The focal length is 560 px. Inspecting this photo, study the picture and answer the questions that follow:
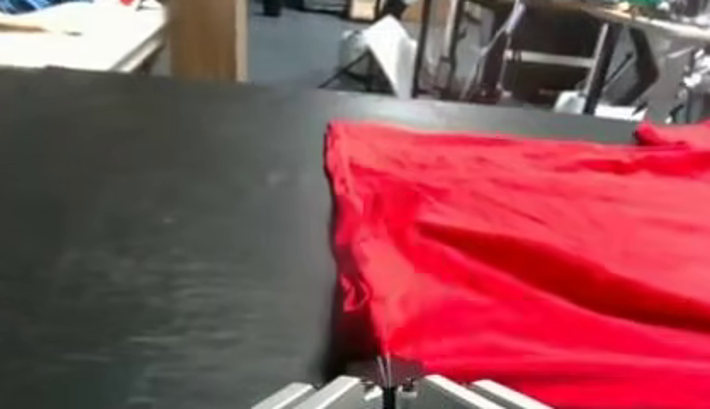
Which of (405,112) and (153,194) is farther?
(405,112)

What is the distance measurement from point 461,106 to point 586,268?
341 mm

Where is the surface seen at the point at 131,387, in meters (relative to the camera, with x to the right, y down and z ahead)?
(-0.083, 0.068, 0.204)

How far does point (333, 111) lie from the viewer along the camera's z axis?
529 mm

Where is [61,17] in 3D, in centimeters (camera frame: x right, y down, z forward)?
(-35.7, -22.7, 69.2)

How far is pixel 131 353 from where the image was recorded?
219 millimetres

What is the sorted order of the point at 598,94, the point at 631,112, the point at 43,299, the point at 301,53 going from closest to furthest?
the point at 43,299 < the point at 598,94 < the point at 631,112 < the point at 301,53

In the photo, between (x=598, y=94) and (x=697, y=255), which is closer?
(x=697, y=255)

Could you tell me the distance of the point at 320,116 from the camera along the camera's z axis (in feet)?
1.67

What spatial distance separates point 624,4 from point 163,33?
4.636ft

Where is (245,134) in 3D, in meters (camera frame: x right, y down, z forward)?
(-0.088, -0.055, 0.453)

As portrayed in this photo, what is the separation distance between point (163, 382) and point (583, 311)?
191 mm

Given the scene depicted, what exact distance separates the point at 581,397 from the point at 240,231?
194mm

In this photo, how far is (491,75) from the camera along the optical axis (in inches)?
86.33

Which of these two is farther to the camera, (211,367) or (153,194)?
(153,194)

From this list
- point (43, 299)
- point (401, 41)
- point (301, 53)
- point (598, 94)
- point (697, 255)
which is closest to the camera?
point (43, 299)

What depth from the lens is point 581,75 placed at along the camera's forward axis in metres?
3.92

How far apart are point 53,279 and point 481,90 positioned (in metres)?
2.15

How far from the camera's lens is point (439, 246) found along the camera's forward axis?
0.30 meters

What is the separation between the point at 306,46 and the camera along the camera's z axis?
181.27 inches

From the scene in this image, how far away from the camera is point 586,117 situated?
0.61 meters

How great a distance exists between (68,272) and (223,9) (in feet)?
2.64

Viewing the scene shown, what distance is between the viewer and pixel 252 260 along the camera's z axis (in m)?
0.29
